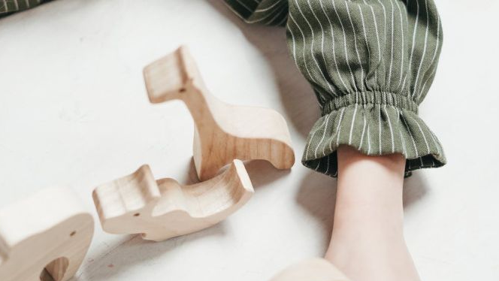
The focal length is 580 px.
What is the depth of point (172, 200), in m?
0.41
